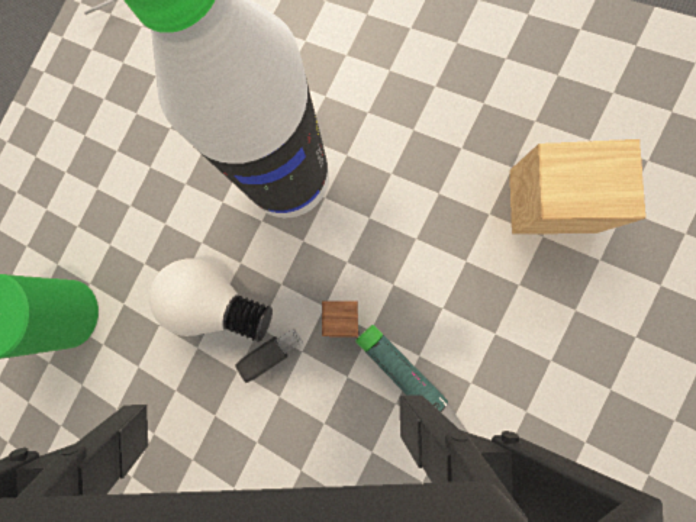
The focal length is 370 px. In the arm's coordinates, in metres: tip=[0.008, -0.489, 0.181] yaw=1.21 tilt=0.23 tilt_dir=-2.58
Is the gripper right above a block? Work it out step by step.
Block: at (340, 319)
Where the gripper would land: (313, 369)
Error right in the image ≈ 0.023 m
Error up in the image ≈ 0.035 m
Image right, in the arm's axes = (cos(yaw), sin(yaw)) = (cos(1.21), sin(1.21)) = (0.353, 0.936)
Image up, in the arm's axes = (-sin(yaw), cos(yaw)) = (-0.936, 0.353)
Move = error right × image right + error up × image up = 0.023 × (0.353, 0.936) + 0.035 × (-0.936, 0.353) = (-0.025, 0.034) m
Target = tip + move = (0.008, -0.489) + (-0.025, 0.034) = (-0.017, -0.455) m
Length of the move = √((-0.025)² + 0.034²) = 0.042 m
Lined up (within 0.02 m)? 0.042 ≥ 0.02, so no
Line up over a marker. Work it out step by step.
Marker: at (403, 371)
Where the gripper would land: (313, 369)
Error right in the image ≈ 0.062 m
Error up in the image ≈ 0.001 m
Image right, in the arm's axes = (cos(yaw), sin(yaw)) = (cos(1.21), sin(1.21)) = (0.353, 0.936)
Image up, in the arm's axes = (-sin(yaw), cos(yaw)) = (-0.936, 0.353)
Move = error right × image right + error up × image up = 0.062 × (0.353, 0.936) + 0.001 × (-0.936, 0.353) = (0.021, 0.058) m
Target = tip + move = (0.008, -0.489) + (0.021, 0.058) = (0.029, -0.431) m
Length of the move = √(0.021² + 0.058²) = 0.062 m
Lined up before moving (within 0.02 m)? 0.062 ≥ 0.02, so no
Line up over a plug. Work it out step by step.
Plug: at (267, 355)
Where the gripper would land: (313, 369)
Error right in the image ≈ -0.030 m
Error up in the image ≈ 0.011 m
Image right, in the arm's axes = (cos(yaw), sin(yaw)) = (cos(1.21), sin(1.21)) = (0.353, 0.936)
Image up, in the arm's axes = (-sin(yaw), cos(yaw)) = (-0.936, 0.353)
Move = error right × image right + error up × image up = -0.030 × (0.353, 0.936) + 0.011 × (-0.936, 0.353) = (-0.021, -0.024) m
Target = tip + move = (0.008, -0.489) + (-0.021, -0.024) = (-0.013, -0.513) m
Length of the move = √((-0.021)² + (-0.024)²) = 0.032 m
Lined up before moving (within 0.02 m)? 0.032 ≥ 0.02, so no
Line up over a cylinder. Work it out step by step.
Cylinder: at (25, 315)
Where the gripper would land: (313, 369)
Error right in the image ≈ -0.176 m
Error up in the image ≈ 0.046 m
Image right, in the arm's axes = (cos(yaw), sin(yaw)) = (cos(1.21), sin(1.21)) = (0.353, 0.936)
Image up, in the arm's axes = (-sin(yaw), cos(yaw)) = (-0.936, 0.353)
Move = error right × image right + error up × image up = -0.176 × (0.353, 0.936) + 0.046 × (-0.936, 0.353) = (-0.105, -0.148) m
Target = tip + move = (0.008, -0.489) + (-0.105, -0.148) = (-0.097, -0.637) m
Length of the move = √((-0.105)² + (-0.148)²) = 0.181 m
Lined up before moving (within 0.02 m)? 0.181 ≥ 0.02, so no
